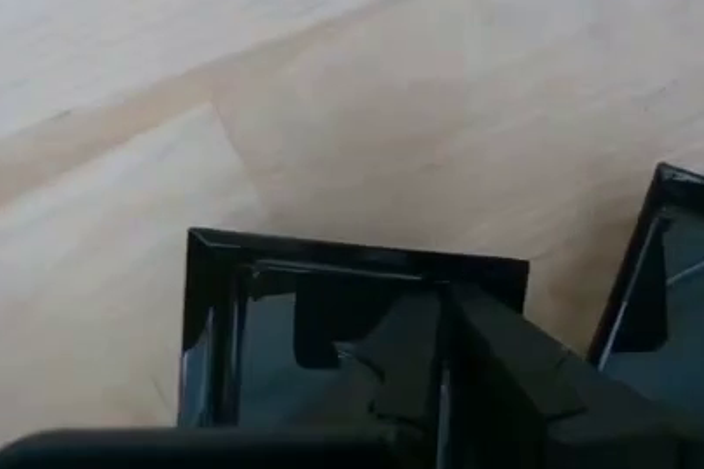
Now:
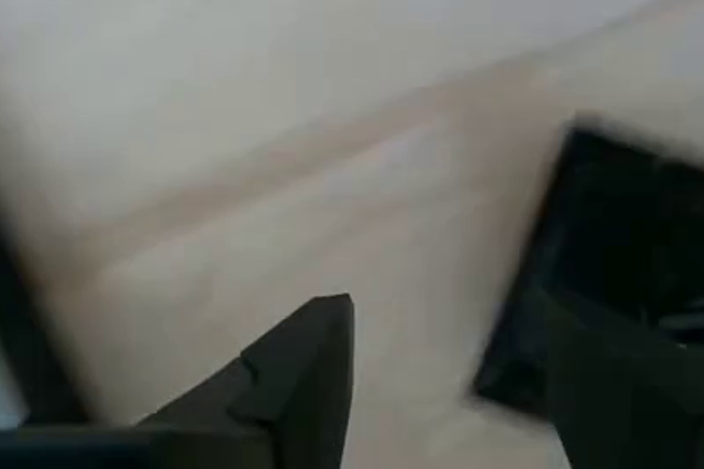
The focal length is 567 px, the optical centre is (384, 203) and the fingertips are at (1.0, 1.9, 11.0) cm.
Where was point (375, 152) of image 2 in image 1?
[129, 149]
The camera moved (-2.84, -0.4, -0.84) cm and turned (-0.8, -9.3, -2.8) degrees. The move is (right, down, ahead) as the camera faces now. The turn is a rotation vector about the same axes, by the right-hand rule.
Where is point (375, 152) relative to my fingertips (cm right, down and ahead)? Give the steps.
Match in image 1: (129, 149)
Lens distortion: small
Corrected for the turn = (129, 149) rotated by (0.8, 9.3, 2.8) degrees = (236, 135)
Parallax in x = 236 - 375 = -139 px
Pixels from centre = 236 - 384 = -148 px
Depth = (focal length * move right - pixels from centre * move ahead) / parallax = (567 * (-2.84) - (-148) * (-0.84)) / (-139) = (-1610.28 - 124.32) / (-139) = -1734.6 / (-139) = 12.5 cm
Right of the camera = (x - centre x) * depth / focal length = (375 - 384) * 12.5 / 567 = -0.2 cm
Down from the camera = (y - centre y) * depth / focal length = (152 - 203) * 12.5 / 567 = -1.1 cm
From the fingertips = (right, down, depth) - fingertips = (-0.2, -1.1, 12.5) - (1.0, 1.9, 11.0) = (-1.2, -3.0, 1.5) cm
Is that point where the fingertips would close? no
